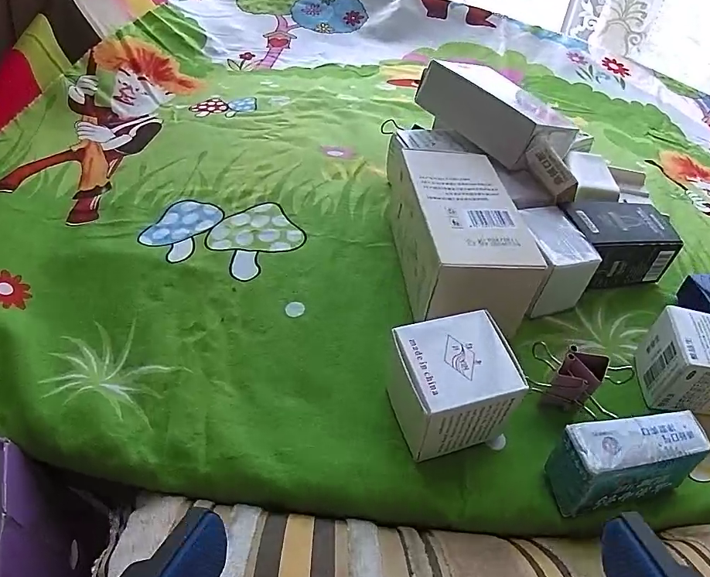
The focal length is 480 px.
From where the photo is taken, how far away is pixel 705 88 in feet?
1.837

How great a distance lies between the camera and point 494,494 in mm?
170

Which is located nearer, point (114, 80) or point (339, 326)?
point (339, 326)

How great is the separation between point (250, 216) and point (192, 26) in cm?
37.7

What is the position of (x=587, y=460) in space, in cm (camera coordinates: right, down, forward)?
(8.4, 6.0, 14.9)

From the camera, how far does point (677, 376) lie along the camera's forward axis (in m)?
0.186

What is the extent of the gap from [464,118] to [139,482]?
0.265 meters

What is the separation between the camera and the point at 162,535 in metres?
0.148

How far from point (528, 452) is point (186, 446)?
0.145 metres

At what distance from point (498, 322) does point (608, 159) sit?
28.7 centimetres

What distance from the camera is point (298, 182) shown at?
31.5cm

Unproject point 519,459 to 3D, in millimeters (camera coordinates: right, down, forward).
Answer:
(69, 71, 182)

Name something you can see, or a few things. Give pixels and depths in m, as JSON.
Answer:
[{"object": "green cartoon cloth", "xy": [151, 345], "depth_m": 0.216}, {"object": "white medicine box", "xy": [704, 360], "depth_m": 0.179}, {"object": "green box", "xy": [626, 461], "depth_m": 0.148}, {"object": "pink binder clip", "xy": [580, 368], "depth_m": 0.186}, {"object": "white cube box", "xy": [456, 384], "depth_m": 0.162}]

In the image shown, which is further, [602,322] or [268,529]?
[602,322]

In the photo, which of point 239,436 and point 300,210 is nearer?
point 239,436

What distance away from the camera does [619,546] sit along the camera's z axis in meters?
0.084

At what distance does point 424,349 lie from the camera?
17.2 cm

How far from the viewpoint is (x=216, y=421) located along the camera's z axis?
0.616 feet
